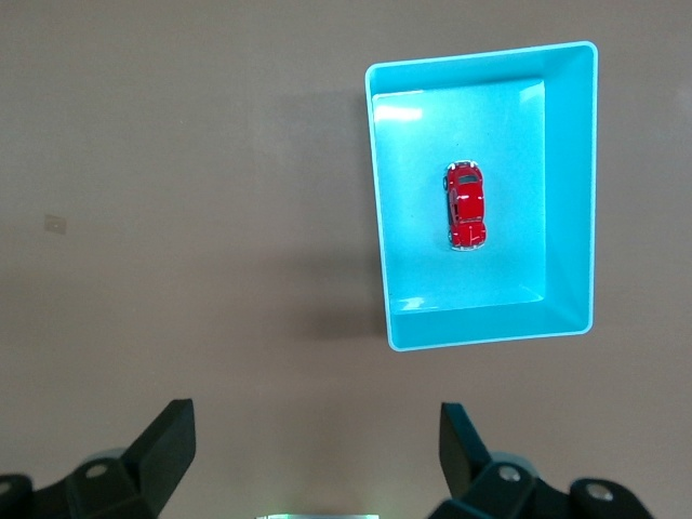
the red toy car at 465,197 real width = 4.4 centimetres.
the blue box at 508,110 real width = 25.6 centimetres.
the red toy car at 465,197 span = 11.2 centimetres.
